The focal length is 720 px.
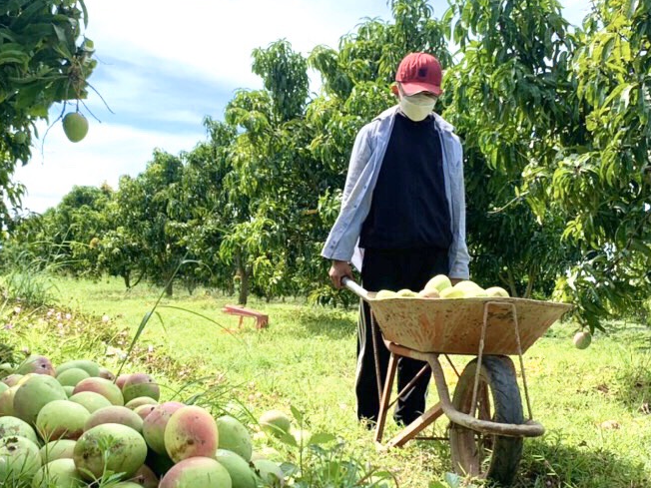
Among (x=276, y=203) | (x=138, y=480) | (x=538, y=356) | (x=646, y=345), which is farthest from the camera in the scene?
(x=276, y=203)

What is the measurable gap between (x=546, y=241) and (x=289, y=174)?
5130 millimetres

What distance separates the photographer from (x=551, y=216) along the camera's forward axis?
9.44 m

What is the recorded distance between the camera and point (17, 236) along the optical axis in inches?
469

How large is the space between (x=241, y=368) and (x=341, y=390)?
1625 mm

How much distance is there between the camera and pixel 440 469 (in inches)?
142

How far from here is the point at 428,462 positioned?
372 centimetres

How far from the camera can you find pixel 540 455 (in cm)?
381

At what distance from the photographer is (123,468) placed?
1681mm

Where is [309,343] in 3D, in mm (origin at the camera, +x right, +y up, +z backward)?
(-214, -1328, -9463)

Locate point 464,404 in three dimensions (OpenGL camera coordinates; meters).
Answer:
(0.76, -0.88, -3.83)

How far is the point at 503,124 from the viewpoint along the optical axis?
249 inches

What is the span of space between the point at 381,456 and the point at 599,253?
10.8 feet

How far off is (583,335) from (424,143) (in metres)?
2.72

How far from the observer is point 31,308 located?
7.49 metres

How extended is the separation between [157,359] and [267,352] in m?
2.87

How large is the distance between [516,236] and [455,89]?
574 centimetres

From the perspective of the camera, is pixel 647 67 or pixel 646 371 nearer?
pixel 647 67

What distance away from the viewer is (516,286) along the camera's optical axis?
14.2m

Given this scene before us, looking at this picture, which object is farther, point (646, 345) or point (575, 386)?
point (646, 345)

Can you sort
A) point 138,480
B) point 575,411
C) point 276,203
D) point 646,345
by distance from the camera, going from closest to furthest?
point 138,480
point 575,411
point 646,345
point 276,203

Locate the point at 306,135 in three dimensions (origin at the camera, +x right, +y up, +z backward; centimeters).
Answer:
(-37, 213, -1424)

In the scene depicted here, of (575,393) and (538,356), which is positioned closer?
(575,393)
